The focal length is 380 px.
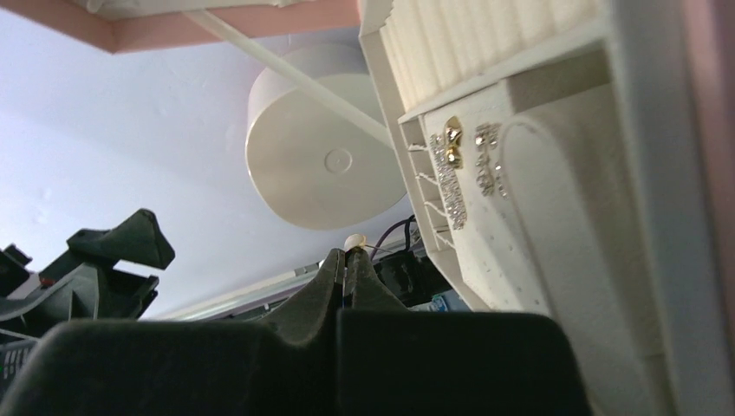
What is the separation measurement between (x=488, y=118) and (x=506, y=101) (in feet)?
0.080

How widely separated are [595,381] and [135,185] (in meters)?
0.805

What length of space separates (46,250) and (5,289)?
0.533 meters

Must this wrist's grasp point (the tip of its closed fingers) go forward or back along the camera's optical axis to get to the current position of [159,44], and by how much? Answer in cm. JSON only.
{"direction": "forward", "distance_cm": 9.4}

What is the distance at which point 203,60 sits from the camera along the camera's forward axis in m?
0.590

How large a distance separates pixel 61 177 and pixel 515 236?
814 mm

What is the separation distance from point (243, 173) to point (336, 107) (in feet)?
1.737

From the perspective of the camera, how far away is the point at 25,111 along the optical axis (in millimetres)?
586

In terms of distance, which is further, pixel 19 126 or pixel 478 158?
pixel 19 126

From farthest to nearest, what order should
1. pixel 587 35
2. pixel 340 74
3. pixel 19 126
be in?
pixel 19 126
pixel 340 74
pixel 587 35

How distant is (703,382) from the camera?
5.4cm

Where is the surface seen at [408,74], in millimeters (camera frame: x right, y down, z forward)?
(25, -85, 231)

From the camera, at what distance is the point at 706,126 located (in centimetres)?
4.5

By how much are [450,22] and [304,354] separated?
0.441 ft

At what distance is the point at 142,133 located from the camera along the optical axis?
0.646m

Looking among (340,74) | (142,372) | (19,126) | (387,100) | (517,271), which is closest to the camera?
(142,372)

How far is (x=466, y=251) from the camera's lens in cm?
19.2

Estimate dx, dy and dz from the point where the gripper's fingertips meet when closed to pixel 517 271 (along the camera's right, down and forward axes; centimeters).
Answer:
(6.1, 0.4, -1.6)

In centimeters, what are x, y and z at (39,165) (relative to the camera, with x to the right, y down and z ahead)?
(-57.3, -8.0, 64.7)

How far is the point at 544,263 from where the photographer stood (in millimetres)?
89

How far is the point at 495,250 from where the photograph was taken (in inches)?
5.90

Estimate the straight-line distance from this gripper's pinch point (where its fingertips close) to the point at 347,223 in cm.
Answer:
42.2

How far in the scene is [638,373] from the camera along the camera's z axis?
65 millimetres

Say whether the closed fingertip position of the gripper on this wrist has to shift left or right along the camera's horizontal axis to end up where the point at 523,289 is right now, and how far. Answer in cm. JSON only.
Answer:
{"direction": "right", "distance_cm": 6.2}

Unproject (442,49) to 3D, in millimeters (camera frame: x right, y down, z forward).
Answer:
(31, -67, 156)

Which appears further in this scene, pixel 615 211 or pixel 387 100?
pixel 387 100

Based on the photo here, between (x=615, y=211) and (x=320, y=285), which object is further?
(x=320, y=285)
